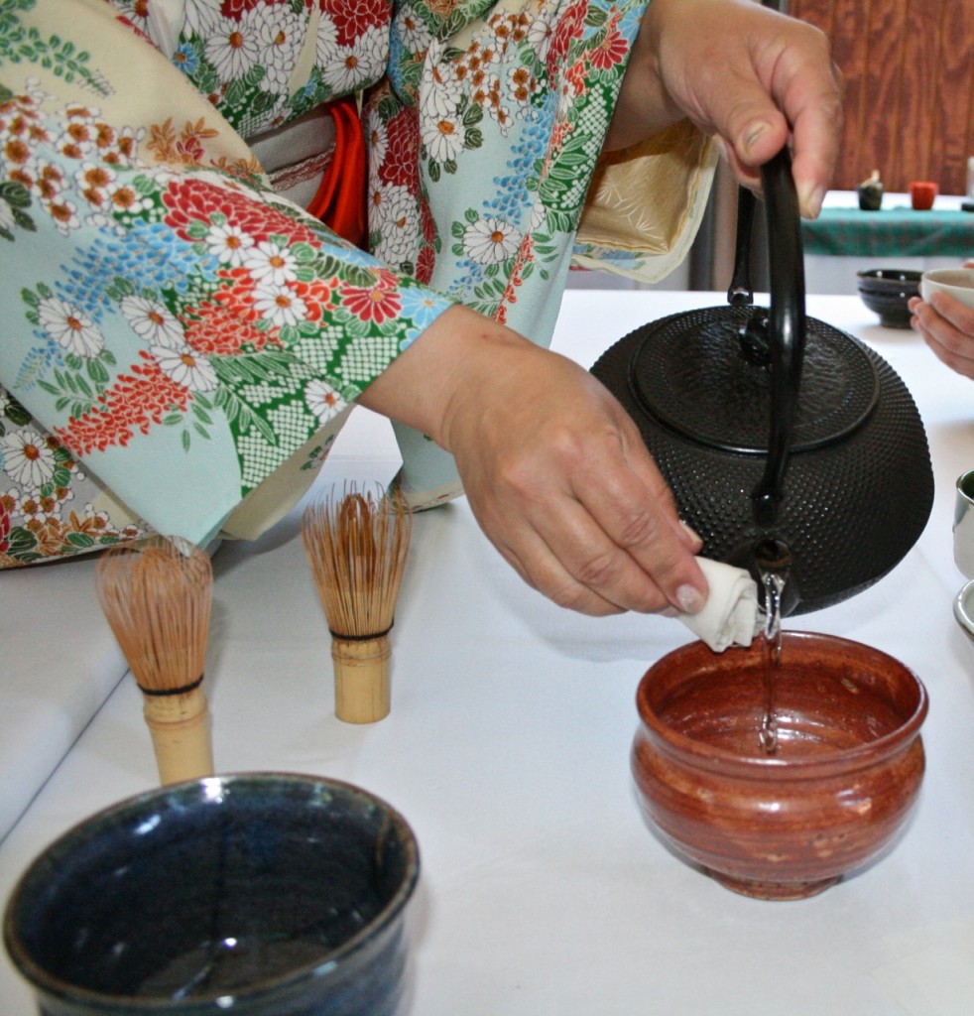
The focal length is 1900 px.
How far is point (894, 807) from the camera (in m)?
0.795
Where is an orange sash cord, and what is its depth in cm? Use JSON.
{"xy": [344, 177], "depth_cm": 124.9}
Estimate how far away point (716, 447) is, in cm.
88.9
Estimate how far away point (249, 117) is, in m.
1.128
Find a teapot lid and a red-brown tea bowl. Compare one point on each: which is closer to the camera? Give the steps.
Teapot lid: pixel (737, 379), depth ≈ 91.0 cm
Red-brown tea bowl: pixel (793, 785), depth ≈ 78.1 cm
Comparison: 78.1 < 91.0
Closer: red-brown tea bowl
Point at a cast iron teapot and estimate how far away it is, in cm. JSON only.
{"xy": [779, 427], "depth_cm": 82.9}
